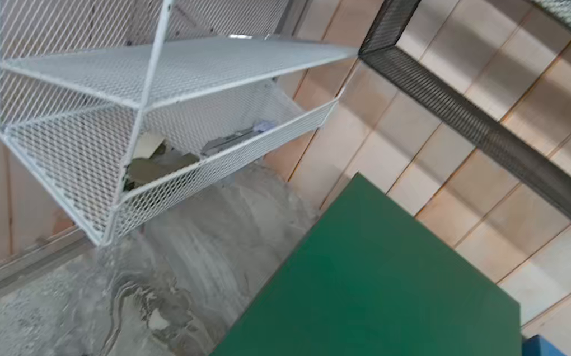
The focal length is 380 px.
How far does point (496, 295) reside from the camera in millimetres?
414

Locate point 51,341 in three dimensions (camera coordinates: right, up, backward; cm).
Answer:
(-19.9, -13.2, -32.4)

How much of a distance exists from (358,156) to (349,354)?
12.22 inches

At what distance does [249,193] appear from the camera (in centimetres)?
55.9

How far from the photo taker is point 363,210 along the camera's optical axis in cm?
41.6

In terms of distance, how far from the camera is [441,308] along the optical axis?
359 millimetres

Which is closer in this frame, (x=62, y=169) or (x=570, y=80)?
(x=62, y=169)

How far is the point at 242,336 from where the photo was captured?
0.257 meters

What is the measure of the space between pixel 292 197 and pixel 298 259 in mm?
266

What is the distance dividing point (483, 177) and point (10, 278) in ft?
1.711

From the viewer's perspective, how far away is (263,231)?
0.515m

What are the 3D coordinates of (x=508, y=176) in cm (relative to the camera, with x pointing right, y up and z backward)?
(27.5, 0.0, -45.1)

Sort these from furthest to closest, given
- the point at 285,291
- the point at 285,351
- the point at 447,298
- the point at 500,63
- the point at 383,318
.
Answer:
the point at 500,63
the point at 447,298
the point at 383,318
the point at 285,291
the point at 285,351

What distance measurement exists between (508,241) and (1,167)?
0.550m

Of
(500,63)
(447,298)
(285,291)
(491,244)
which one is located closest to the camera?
(285,291)

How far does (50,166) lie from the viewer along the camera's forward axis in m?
0.276

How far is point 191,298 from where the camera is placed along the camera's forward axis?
0.400 m

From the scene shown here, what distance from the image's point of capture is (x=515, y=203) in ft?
1.494

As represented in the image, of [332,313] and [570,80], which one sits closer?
[332,313]

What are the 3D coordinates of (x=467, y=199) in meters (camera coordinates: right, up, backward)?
(0.240, -0.028, -0.483)

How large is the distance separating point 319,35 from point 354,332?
1.151 ft

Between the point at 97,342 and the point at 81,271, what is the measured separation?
0.073 meters

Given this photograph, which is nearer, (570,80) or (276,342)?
(276,342)
